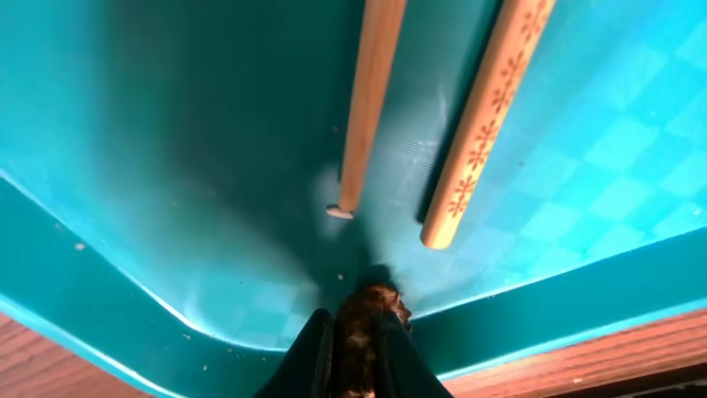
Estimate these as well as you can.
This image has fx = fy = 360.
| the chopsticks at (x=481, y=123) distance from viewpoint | 70 millimetres |
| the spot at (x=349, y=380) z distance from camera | 81 millimetres |
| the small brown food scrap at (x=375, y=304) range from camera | 100 millimetres |
